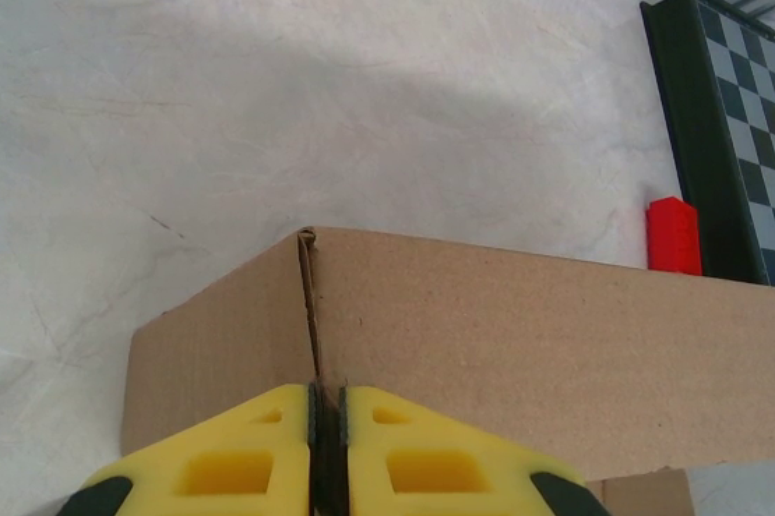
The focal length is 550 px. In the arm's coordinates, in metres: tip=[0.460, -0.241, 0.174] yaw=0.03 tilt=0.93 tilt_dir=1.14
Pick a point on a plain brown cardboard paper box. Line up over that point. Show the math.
Plain brown cardboard paper box: pixel (617, 370)
Where the gripper would land: (169, 414)
Error right in the picture ≈ 0.084 m
Error up in the picture ≈ 0.009 m
Picture right, in the arm's axes = (cos(yaw), sin(yaw)) = (cos(0.03), sin(0.03)) = (1.000, 0.030)
Picture up, in the arm's axes = (-sin(yaw), cos(yaw)) = (-0.030, 1.000)
Move = error right × picture right + error up × picture up = 0.084 × (1.000, 0.030) + 0.009 × (-0.030, 1.000) = (0.084, 0.012) m
Target = tip + move = (0.460, -0.241) + (0.084, 0.012) = (0.544, -0.229) m
Distance to move = √(0.084² + 0.012²) = 0.085 m
Lined up to begin with (within 0.02 m)? 0.085 ≥ 0.02, so no
